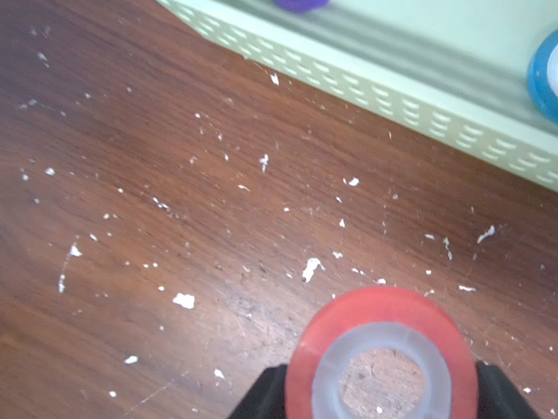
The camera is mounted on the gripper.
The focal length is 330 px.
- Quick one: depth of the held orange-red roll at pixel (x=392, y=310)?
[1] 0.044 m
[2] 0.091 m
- 2
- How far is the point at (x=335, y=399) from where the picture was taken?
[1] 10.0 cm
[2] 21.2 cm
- 1
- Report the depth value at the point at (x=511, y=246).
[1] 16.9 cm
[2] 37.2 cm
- 1
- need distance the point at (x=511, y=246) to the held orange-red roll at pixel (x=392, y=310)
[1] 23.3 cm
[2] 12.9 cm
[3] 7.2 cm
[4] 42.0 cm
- 2
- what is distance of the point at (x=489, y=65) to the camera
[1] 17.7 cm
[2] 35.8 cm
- 1
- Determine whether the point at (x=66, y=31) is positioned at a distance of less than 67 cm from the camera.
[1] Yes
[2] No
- 1
